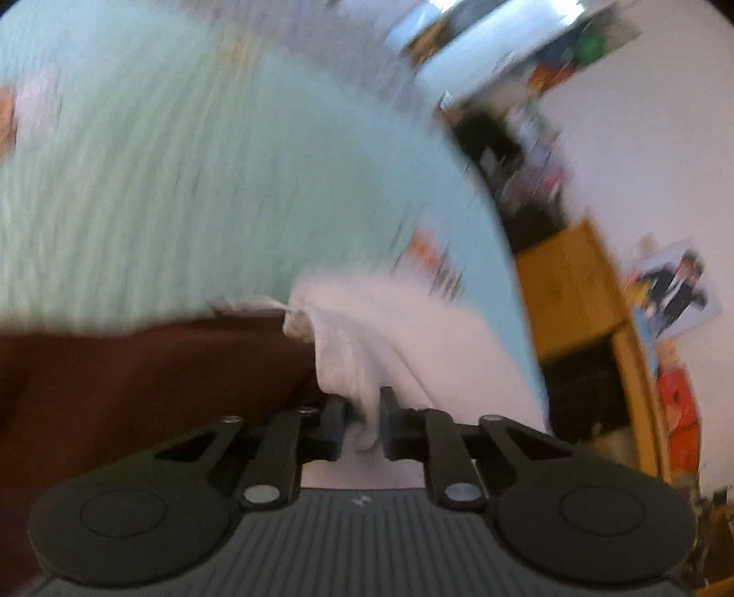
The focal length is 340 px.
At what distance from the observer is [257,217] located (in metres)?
0.284

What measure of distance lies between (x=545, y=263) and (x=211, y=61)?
1.309 metres

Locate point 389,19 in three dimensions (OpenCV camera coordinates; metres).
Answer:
(0.167, -1.772, 1.519)

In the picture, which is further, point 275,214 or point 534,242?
point 534,242

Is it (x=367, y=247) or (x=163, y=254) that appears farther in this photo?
(x=367, y=247)

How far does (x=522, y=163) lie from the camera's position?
4.616ft

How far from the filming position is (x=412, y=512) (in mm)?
56

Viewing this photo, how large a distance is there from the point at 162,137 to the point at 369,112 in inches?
16.46

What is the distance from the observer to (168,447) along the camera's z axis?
0.235 feet

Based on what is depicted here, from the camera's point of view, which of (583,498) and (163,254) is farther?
(163,254)

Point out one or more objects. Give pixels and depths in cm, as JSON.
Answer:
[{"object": "mint bedspread", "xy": [184, 193], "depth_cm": 24.1}]

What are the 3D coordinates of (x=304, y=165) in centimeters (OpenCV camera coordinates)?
(-6.5, -16.3, 35.8)

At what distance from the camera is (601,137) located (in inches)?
57.36

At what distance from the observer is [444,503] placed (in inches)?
2.26

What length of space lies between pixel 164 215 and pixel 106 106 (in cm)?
14.4

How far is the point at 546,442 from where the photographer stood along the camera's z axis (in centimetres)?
7.7

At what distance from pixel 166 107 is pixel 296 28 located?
0.508 m

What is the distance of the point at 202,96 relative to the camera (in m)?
0.292
